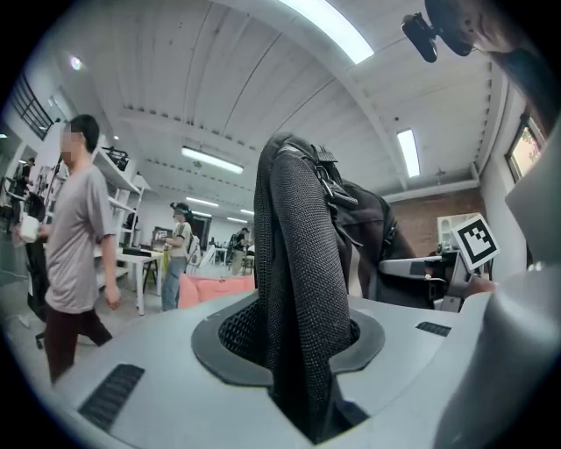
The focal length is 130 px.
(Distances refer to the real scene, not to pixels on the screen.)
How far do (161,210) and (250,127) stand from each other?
5.586 meters

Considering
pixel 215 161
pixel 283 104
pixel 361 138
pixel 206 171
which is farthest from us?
pixel 206 171

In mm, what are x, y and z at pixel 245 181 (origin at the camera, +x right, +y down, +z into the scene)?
(-1122, -1257, 3725)

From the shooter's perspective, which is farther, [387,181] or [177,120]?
[387,181]

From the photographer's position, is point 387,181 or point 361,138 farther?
point 387,181

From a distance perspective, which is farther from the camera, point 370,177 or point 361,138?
point 370,177

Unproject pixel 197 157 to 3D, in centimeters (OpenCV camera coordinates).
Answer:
(-159.5, -124.3, 204.6)

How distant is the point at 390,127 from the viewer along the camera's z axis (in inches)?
52.22

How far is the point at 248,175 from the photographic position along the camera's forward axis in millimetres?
3371

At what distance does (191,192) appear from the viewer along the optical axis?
475.6 centimetres

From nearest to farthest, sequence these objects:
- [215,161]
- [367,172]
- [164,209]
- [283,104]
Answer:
[283,104]
[215,161]
[367,172]
[164,209]

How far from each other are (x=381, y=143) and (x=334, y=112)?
1.011m

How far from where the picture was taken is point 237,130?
188.6 centimetres

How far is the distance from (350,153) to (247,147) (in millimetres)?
1954

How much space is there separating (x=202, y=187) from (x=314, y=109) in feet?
14.256

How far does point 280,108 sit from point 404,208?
144.74 inches

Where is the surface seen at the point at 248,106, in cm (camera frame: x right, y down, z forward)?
(-49.1, -163.7, 144.5)

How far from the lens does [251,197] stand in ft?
16.236

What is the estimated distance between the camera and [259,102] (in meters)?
1.379

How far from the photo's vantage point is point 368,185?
10.172 feet

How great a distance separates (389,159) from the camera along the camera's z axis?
2.004 metres

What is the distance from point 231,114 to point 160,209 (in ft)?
18.202

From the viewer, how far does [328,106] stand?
1.346m
